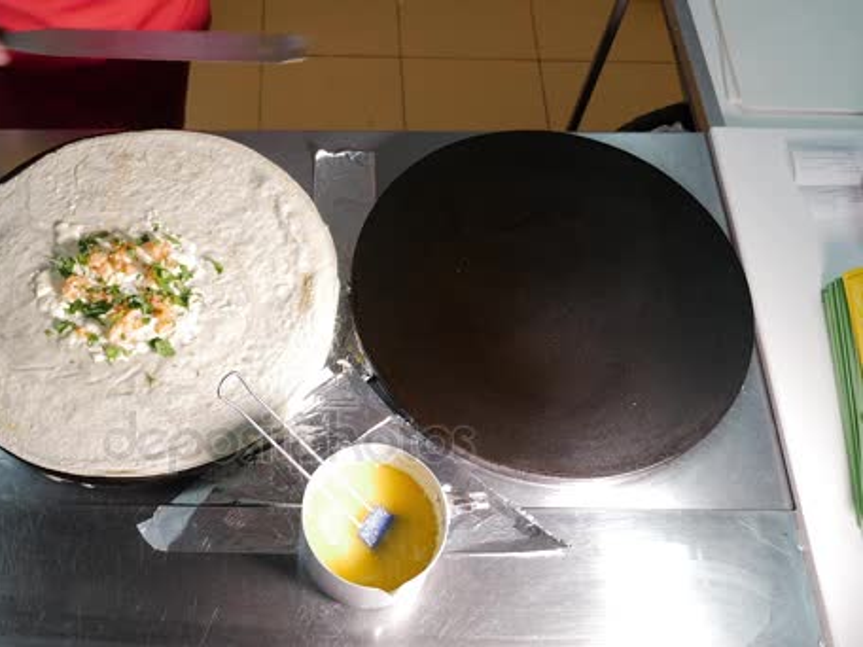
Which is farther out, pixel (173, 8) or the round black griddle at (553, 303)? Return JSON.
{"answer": "pixel (173, 8)"}
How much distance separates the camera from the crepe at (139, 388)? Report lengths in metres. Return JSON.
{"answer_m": 1.2}
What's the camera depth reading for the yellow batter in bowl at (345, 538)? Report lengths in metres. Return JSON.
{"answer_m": 1.1}
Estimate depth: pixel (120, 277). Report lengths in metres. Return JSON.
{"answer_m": 1.2}
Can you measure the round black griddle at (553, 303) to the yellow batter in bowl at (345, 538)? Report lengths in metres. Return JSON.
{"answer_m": 0.3}
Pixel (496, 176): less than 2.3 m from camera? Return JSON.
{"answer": true}
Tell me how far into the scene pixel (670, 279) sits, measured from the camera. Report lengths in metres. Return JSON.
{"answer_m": 1.2}
